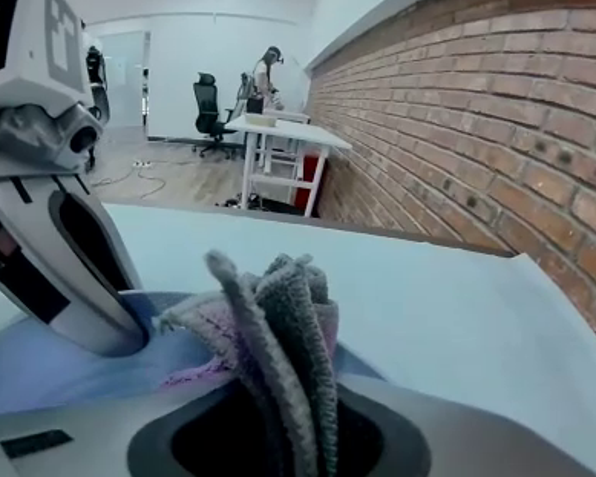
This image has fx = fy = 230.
Of the point at [264, 187] and the point at [348, 98], which is a longer way from the camera? Use a full sentence.
Between the point at [264, 187] and the point at [348, 98], the greater distance from the camera belongs to the point at [264, 187].

In the actual world, the point at [373, 304] is how far from the point at [299, 394]? A rough figure will do. Use a full sentence.
The point at [299, 394] lies at a distance from the point at [373, 304] of about 5 inches.

depth of the point at [373, 304]
A rough figure will do. Use a full sentence.
Judging by eye, the point at [373, 304] is 7 inches from the camera.

Give the range difference of the point at [278, 132] relative to the point at [442, 381]. A rough figure will do. Use a full sentence.
Relative to the point at [442, 381], the point at [278, 132] is further back by 34 inches.

